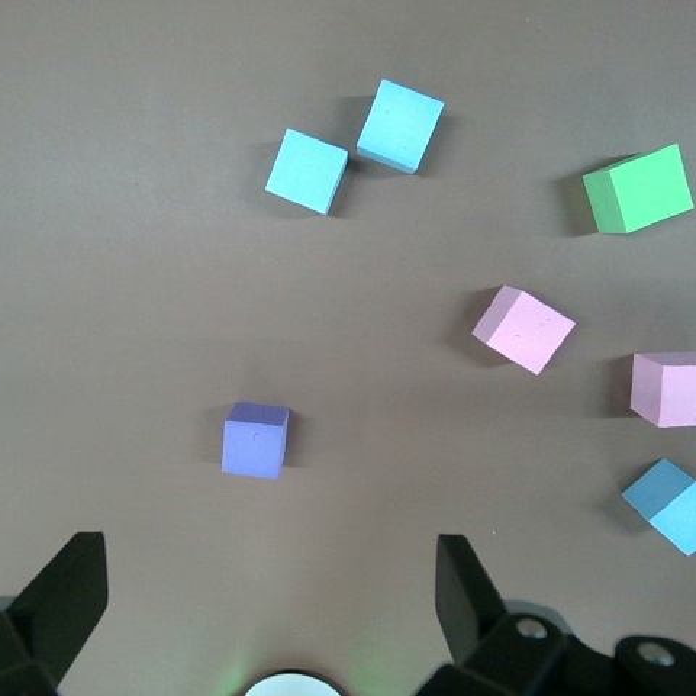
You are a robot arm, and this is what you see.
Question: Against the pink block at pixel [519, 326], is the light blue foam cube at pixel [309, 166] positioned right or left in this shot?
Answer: Left.

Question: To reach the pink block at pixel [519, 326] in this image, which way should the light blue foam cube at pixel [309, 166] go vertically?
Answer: Down.

